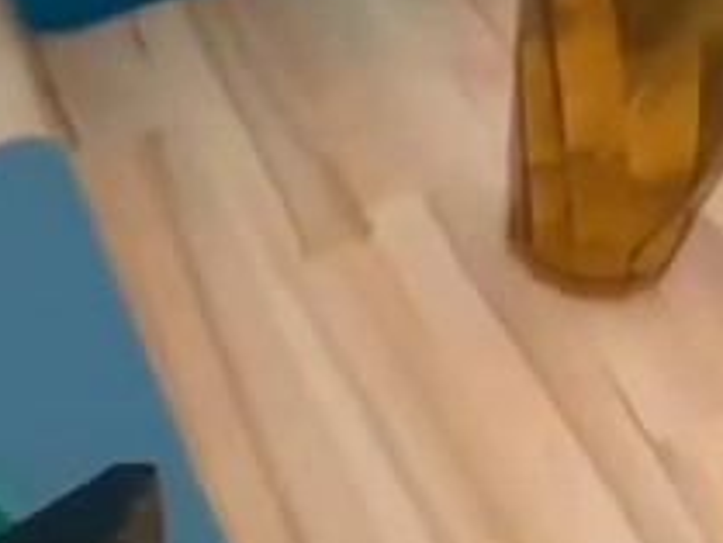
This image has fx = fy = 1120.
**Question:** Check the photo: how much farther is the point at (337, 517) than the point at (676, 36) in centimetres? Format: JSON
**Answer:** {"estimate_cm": 5.0}

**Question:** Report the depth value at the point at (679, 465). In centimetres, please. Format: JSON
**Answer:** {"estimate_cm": 34.9}

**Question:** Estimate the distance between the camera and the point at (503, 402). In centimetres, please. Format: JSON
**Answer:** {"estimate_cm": 36.1}

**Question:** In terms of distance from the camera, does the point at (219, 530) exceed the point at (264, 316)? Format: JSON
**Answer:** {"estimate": false}

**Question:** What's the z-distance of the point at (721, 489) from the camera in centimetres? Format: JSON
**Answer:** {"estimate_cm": 34.5}

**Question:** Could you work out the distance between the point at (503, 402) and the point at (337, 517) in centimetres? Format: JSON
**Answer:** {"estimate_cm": 6.7}

